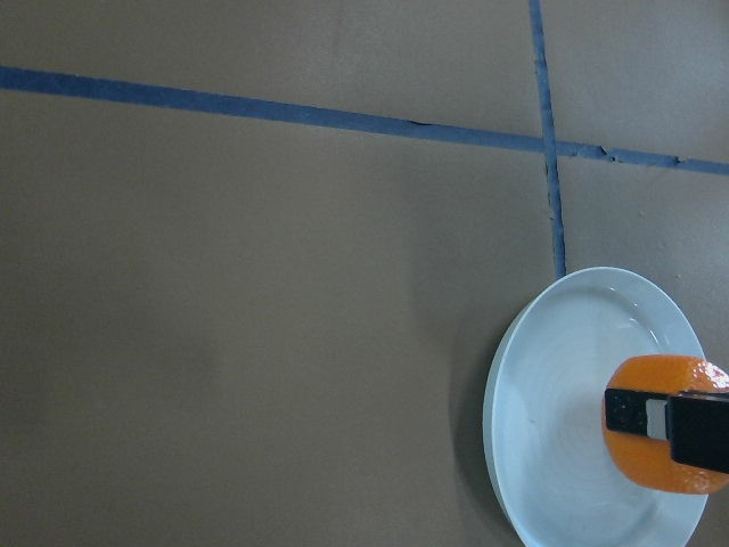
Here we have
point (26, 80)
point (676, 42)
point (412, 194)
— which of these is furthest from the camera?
point (676, 42)

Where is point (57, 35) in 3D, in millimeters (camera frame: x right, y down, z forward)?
(-135, -106, 232)

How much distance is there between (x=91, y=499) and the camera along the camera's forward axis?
8.59 inches

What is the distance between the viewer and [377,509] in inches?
10.65

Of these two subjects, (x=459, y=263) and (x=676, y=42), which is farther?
(x=676, y=42)

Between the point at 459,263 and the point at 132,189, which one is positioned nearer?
the point at 132,189

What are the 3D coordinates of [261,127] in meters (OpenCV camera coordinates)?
(-0.052, -0.075, 0.267)

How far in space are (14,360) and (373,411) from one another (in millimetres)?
163

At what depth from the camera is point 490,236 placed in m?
0.320

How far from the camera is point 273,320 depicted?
259 mm

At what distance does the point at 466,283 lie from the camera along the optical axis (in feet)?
1.014

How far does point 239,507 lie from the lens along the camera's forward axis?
24.3cm

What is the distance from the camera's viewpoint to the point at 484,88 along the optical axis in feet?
1.087

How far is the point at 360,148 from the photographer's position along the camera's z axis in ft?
0.949

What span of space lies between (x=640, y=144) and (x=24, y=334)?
1.316 feet

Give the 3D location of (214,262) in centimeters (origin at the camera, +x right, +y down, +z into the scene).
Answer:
(-7.1, -0.7, 25.0)

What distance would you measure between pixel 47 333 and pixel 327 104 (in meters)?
0.173

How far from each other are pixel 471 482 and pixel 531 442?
45mm

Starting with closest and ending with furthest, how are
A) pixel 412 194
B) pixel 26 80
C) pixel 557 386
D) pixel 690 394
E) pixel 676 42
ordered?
pixel 26 80, pixel 690 394, pixel 412 194, pixel 557 386, pixel 676 42

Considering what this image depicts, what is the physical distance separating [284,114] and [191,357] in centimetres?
13.0

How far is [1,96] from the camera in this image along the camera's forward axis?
0.221 metres

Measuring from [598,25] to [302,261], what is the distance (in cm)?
29.0

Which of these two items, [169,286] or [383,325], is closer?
[169,286]
